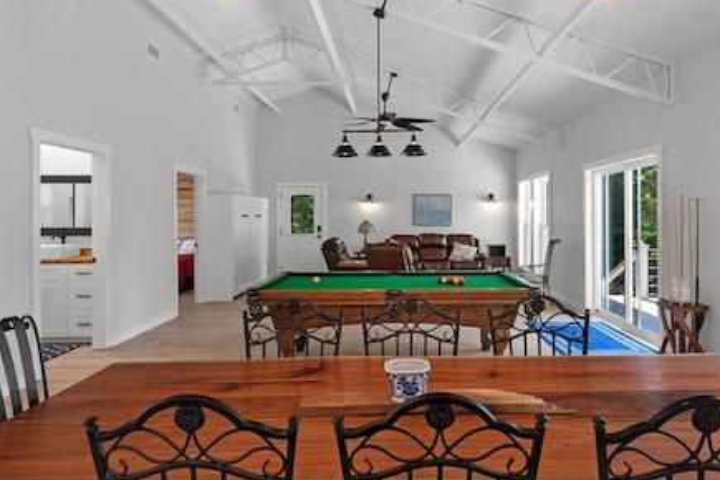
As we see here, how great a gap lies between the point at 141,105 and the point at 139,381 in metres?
5.14

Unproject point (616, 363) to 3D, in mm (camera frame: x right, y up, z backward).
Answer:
(1111, -529, -2229)

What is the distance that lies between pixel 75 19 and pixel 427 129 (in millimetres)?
7376

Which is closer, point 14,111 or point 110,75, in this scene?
point 14,111

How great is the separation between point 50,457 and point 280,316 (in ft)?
9.32

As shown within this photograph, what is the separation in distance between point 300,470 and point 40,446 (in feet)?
2.53

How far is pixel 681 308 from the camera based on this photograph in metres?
4.28

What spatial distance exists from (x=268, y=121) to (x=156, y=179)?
494cm

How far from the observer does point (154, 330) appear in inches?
267

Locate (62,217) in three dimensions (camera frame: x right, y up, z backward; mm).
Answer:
(-4256, 346, -7865)

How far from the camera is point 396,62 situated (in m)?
7.95

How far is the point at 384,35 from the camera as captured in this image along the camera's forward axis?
689 cm

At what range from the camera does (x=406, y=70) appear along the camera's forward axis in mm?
8180

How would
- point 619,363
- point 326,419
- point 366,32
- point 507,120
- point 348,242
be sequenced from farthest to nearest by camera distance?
point 348,242 → point 507,120 → point 366,32 → point 619,363 → point 326,419

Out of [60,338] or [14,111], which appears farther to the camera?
[60,338]

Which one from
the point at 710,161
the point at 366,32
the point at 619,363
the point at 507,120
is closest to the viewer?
the point at 619,363

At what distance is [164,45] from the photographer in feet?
23.0

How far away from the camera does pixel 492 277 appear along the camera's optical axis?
16.9 feet

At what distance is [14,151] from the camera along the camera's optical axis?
4.44m

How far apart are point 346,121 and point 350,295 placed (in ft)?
25.5

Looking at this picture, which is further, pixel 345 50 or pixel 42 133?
pixel 345 50

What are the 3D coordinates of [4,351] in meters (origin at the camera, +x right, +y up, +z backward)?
(-1.33, -0.41, -2.11)

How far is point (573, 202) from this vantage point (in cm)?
769
